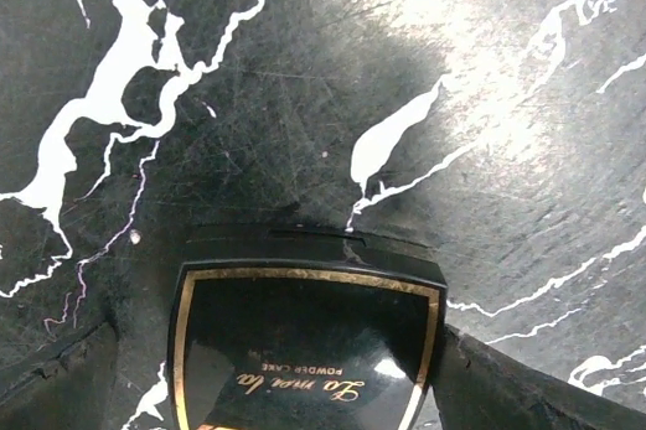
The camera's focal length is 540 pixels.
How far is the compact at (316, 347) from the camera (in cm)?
13.3
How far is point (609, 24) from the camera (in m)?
0.111
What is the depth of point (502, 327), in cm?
15.1
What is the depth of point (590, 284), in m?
0.144
